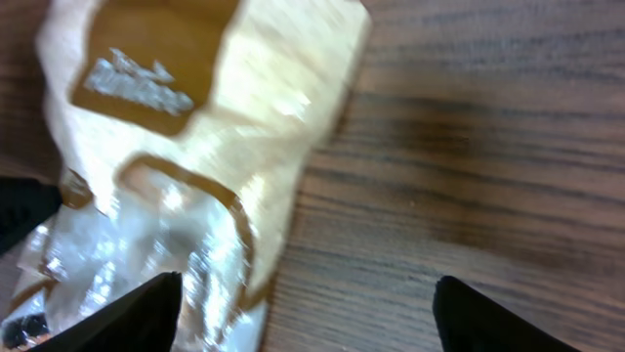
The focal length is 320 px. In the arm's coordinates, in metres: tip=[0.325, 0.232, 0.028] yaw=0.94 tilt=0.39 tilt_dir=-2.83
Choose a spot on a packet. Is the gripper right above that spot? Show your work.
Packet: pixel (198, 83)
Spot straight below the gripper: (338, 244)
Error right in the picture ≈ -0.055 m
Error up in the picture ≈ 0.064 m
Picture right, in the arm's axes = (cos(yaw), sin(yaw)) = (cos(0.94), sin(0.94)) = (0.590, 0.808)
Picture up, in the arm's axes = (-sin(yaw), cos(yaw)) = (-0.808, 0.590)
Move = error right × picture right + error up × picture up = -0.055 × (0.590, 0.808) + 0.064 × (-0.808, 0.590) = (-0.084, -0.007) m
Goal = tip + move = (0.325, 0.232) + (-0.084, -0.007) = (0.241, 0.225) m
Distance to move = √((-0.084)² + (-0.007)²) = 0.084 m
Lined up (within 0.02 m)? 0.084 ≥ 0.02, so no
